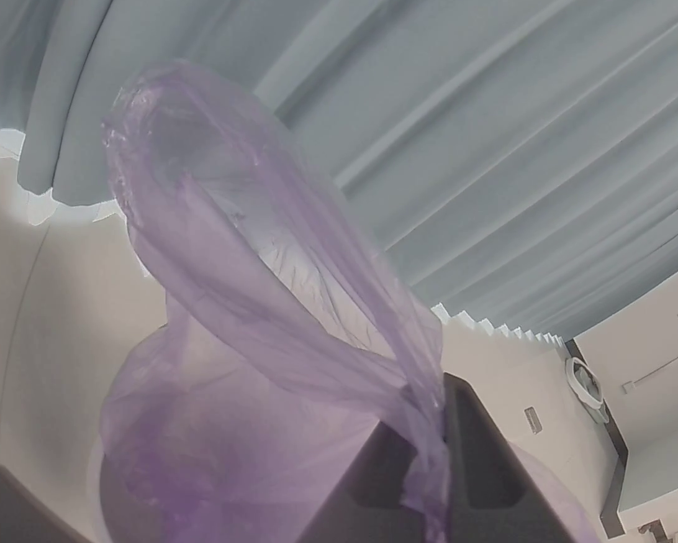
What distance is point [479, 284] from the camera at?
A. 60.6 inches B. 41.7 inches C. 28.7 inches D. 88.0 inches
B
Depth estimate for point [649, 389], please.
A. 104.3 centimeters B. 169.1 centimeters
B
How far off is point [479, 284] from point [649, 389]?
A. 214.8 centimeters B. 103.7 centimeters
A
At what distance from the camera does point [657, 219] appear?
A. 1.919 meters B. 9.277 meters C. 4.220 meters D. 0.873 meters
D
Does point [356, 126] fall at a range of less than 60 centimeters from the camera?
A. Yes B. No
A
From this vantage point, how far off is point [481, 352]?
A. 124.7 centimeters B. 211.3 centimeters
A
